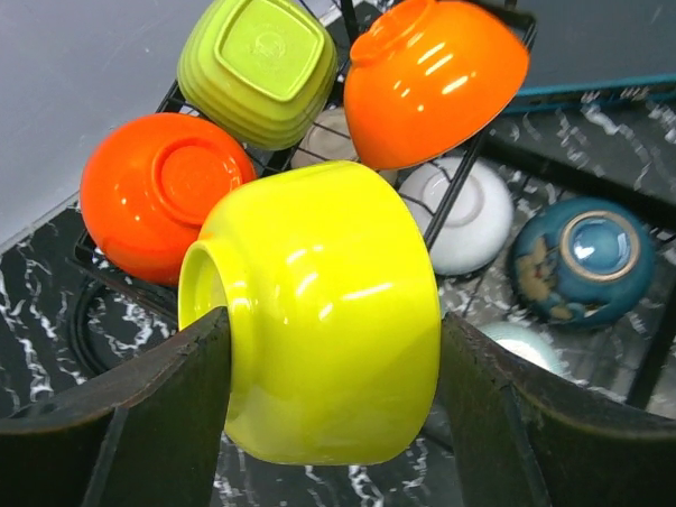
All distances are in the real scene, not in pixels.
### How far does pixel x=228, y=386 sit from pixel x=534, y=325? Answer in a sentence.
From pixel x=534, y=325 to pixel x=228, y=386 it is 415 mm.

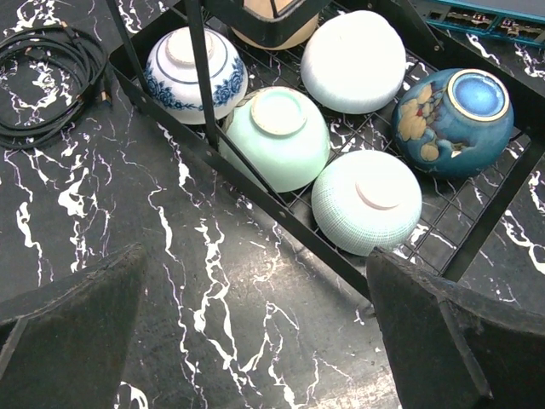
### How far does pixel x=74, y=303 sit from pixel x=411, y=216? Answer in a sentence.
From pixel x=411, y=216 to pixel x=74, y=303 it is 314 mm.

